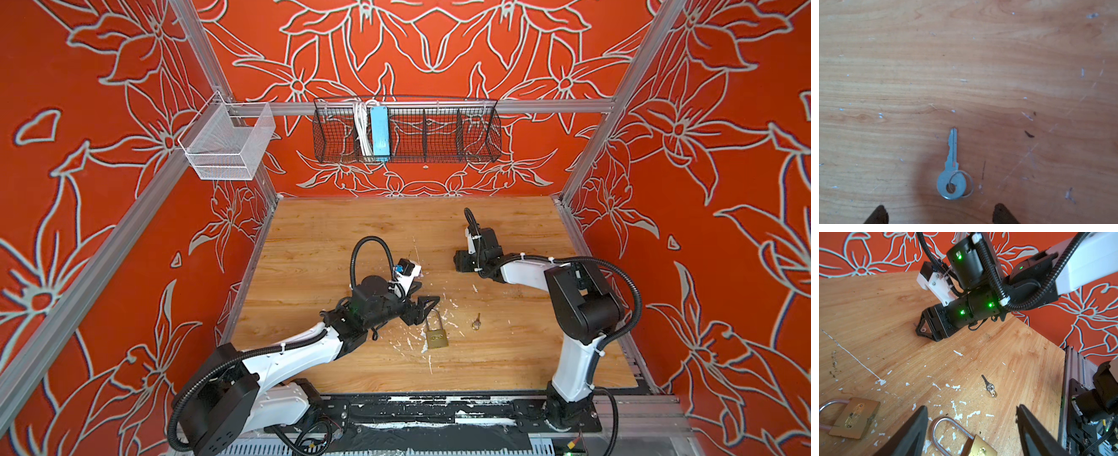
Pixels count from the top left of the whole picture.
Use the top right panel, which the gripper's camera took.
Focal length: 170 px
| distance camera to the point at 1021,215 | 11.2 cm. |
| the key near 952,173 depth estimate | 11.7 cm. |
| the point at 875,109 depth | 13.0 cm. |
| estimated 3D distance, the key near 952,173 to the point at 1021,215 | 4.8 cm. |
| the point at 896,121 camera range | 12.7 cm. |
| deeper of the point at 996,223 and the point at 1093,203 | The point at 1093,203. |
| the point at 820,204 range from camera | 11.3 cm. |
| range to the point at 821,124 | 12.8 cm. |
